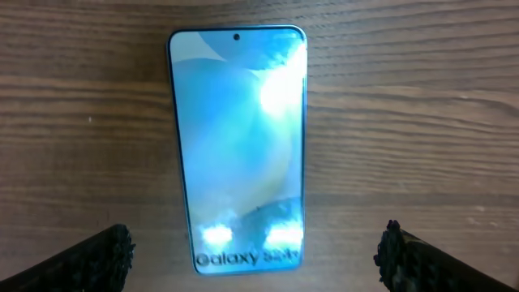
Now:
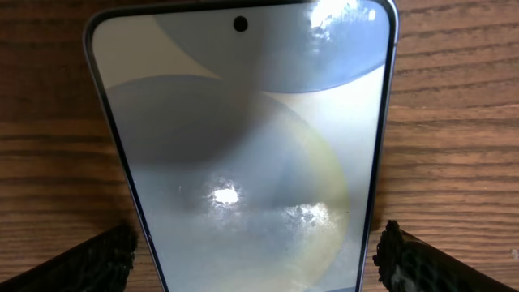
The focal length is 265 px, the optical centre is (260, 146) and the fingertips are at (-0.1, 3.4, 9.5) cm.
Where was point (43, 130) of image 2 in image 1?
[133, 87]
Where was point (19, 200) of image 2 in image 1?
[109, 129]
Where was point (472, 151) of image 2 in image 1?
[360, 112]
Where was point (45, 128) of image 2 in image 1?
[134, 86]
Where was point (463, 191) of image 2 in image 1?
[360, 137]
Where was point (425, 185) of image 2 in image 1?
[338, 132]
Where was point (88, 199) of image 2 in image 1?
[148, 130]
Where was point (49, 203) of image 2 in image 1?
[125, 131]
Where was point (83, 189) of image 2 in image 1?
[146, 123]
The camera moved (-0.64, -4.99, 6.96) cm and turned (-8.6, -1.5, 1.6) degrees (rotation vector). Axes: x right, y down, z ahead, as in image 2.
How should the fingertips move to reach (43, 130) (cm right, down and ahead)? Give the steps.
Match in image 1: (133, 87)
Lens distortion: small
Corrected for the turn = (133, 87) rotated by (8.6, 1.5, -1.6) degrees = (134, 48)
Parallax in x = 134 − 43 = 91 px
Pixels from centre = 134 − 260 = -126 px
Depth = (focal length × move right − pixels from centre × move ahead) / parallax = (265 × (-0.64) − (-126) × 6.96) / 91 = (-169.6 − (-876.96)) / 91 = 707.36 / 91 = 7.8 cm
Right of the camera = (x − centre x) × depth / focal length = (43 − 260) × 7.8 / 265 = -6.4 cm
Down from the camera = (y − centre y) × depth / focal length = (130 − 146) × 7.8 / 265 = -0.5 cm
From the fingertips = (right, down, depth) − fingertips = (-6.4, -0.5, 7.8) − (-0.1, 3.4, 9.5) = (-6.3, -3.9, -1.7) cm
Is that point where the fingertips would close? no
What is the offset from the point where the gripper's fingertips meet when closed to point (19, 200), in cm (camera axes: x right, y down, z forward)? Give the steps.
Match in image 1: (109, 129)
Lens distortion: small
Corrected for the turn = (109, 129) rotated by (8.6, 1.5, -1.6) degrees = (114, 93)
Parallax in y = 93 − 200 = -107 px
Pixels from centre = 93 − 146 = -53 px
Depth = (focal length × move down − pixels from centre × move ahead) / parallax = (265 × (-4.99) − (-53) × 6.96) / (-107) = (-1322.35 − (-368.88)) / (-107) = -953.47 / (-107) = 8.9 cm
Right of the camera = (x − centre x) × depth / focal length = (19 − 260) × 8.9 / 265 = -8.1 cm
Down from the camera = (y − centre y) × depth / focal length = (200 − 146) × 8.9 / 265 = 1.8 cm
From the fingertips = (right, down, depth) − fingertips = (-8.1, 1.8, 8.9) − (-0.1, 3.4, 9.5) = (-8.0, -1.6, -0.6) cm
Is that point where the fingertips would close? no
